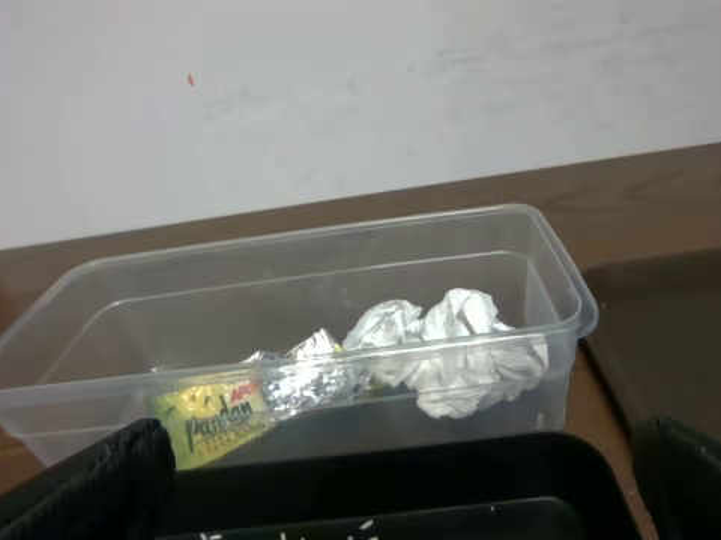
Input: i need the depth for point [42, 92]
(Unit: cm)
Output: Estimated at 57.1 centimetres.
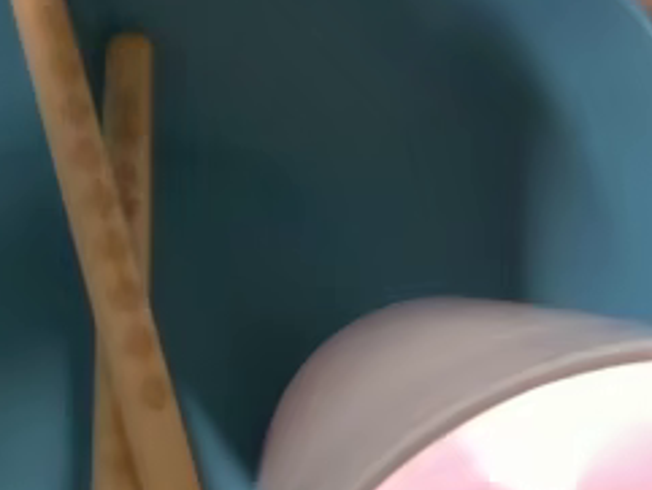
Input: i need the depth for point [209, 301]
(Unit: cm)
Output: Estimated at 15.6 centimetres.
